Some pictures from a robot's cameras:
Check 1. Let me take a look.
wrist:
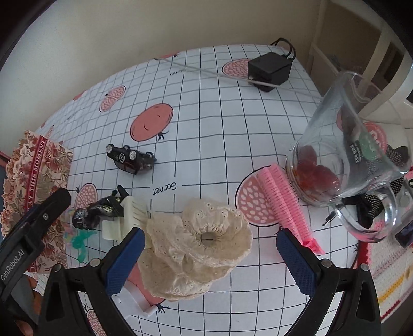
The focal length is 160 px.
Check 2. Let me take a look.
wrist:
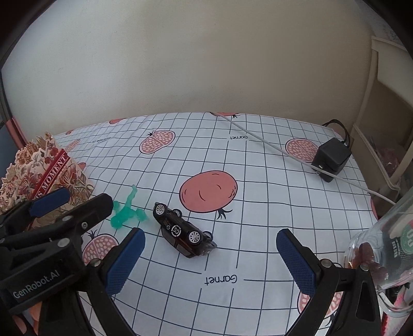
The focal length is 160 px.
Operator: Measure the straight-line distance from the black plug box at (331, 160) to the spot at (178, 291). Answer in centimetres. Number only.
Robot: 23.5
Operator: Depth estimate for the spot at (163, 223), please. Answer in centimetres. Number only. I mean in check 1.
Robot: 12.3
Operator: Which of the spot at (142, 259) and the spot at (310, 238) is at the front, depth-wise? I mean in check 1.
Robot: spot at (310, 238)
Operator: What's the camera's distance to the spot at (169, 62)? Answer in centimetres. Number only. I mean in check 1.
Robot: 24.7
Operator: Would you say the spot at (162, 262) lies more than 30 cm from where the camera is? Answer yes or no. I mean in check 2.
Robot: no
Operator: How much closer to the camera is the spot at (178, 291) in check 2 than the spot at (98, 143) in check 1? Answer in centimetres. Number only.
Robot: 9.4
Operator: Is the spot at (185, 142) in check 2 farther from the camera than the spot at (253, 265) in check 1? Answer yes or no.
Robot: yes
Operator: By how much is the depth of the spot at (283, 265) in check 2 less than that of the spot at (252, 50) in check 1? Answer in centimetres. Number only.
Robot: 9.9
